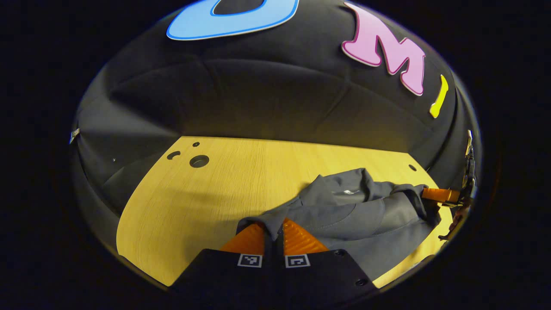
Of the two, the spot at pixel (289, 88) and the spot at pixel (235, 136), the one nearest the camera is the spot at pixel (289, 88).
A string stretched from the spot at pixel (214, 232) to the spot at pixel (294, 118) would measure 0.340 m.
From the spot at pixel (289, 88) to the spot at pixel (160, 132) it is 0.448 m.
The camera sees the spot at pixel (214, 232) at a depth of 0.171 m.
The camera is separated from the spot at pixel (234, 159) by 0.332 m.
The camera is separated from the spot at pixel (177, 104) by 0.283 m.
